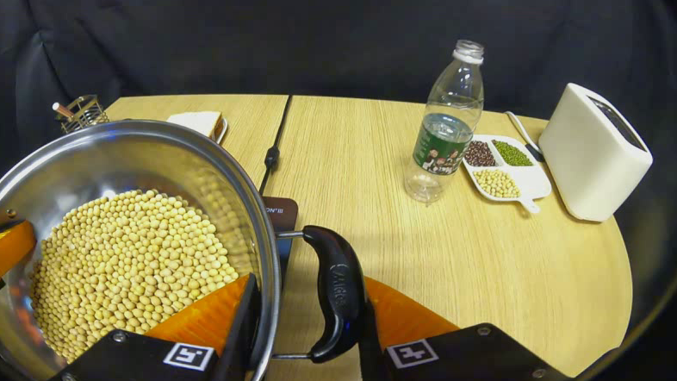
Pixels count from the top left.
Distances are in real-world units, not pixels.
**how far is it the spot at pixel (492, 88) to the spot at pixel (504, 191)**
It's about 377 millimeters.

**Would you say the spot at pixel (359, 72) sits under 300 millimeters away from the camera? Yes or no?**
no

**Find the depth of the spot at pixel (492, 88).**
Roughly 553 millimeters from the viewpoint.

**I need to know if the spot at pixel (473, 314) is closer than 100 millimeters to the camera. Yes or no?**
no

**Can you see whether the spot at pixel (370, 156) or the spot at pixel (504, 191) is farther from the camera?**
The spot at pixel (370, 156) is the farther one.

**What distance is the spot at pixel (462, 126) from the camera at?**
Looks like 256 millimeters.

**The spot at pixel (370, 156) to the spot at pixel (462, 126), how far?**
181 millimeters

